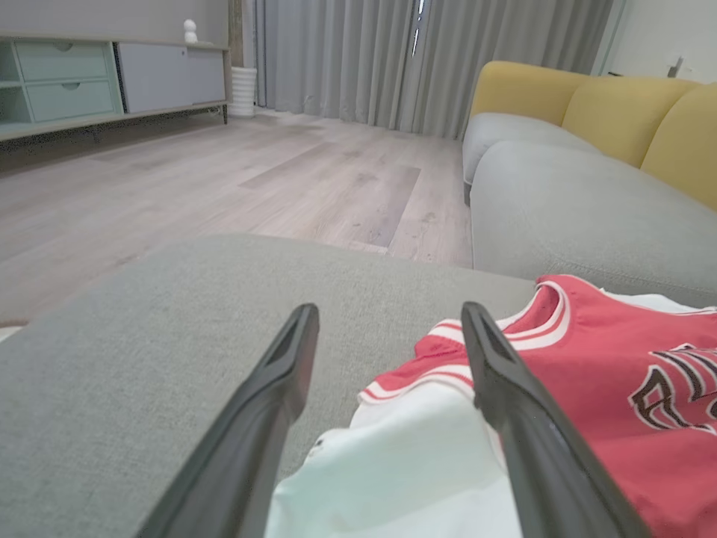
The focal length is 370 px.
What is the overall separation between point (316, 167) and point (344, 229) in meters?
0.799

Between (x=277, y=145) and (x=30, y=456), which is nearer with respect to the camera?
(x=30, y=456)

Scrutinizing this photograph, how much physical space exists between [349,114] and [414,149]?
1.042 metres

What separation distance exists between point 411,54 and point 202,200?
2560mm

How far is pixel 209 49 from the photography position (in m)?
2.341

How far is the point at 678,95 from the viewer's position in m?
1.227

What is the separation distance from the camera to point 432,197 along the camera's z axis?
1764mm

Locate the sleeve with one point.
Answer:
(402,464)

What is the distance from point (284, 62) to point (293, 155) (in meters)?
1.755

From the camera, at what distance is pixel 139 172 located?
1646 millimetres

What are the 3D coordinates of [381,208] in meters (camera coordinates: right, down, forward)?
(0.099, -0.257, 1.560)

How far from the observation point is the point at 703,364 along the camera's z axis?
184 mm

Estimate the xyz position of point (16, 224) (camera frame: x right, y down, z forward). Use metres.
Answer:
(-1.023, -0.133, 1.138)

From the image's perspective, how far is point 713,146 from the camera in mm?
959

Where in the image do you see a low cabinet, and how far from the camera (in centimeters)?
(22, 89), 141.2 centimeters

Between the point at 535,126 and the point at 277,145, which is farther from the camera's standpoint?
the point at 277,145

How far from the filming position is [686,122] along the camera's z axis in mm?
1110

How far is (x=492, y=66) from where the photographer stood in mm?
2418

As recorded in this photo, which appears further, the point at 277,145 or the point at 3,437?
the point at 277,145
